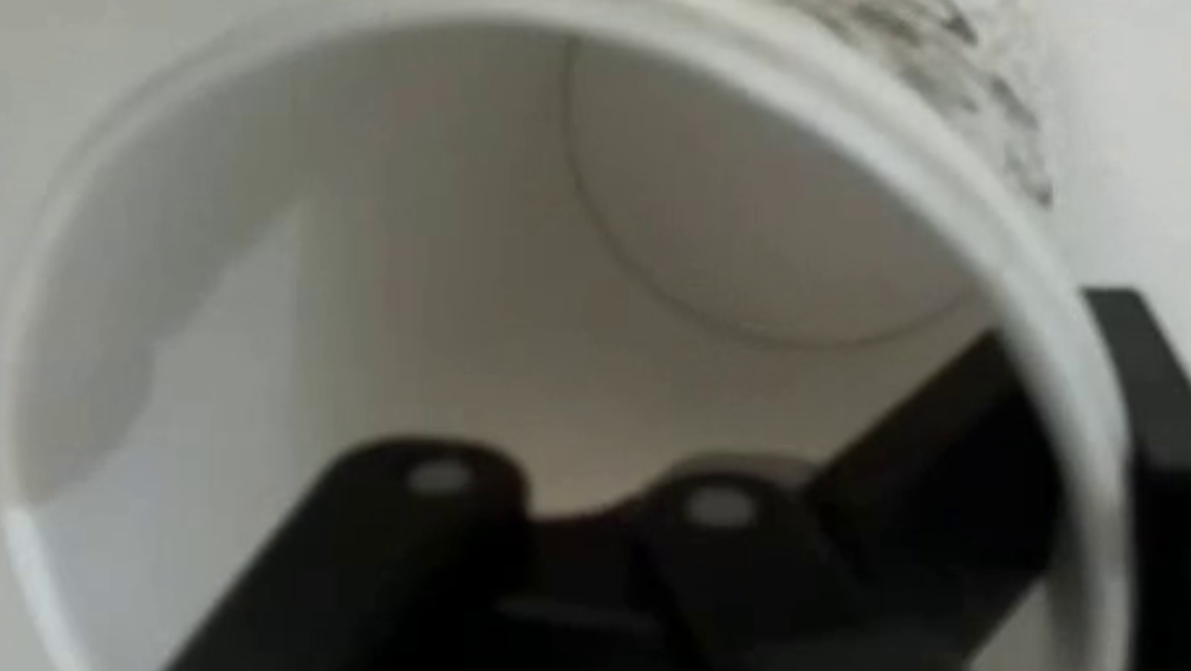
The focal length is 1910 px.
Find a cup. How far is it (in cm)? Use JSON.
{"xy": [583, 198], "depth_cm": 26.3}
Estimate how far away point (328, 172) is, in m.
0.19
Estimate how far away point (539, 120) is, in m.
0.25
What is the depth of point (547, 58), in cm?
25.3
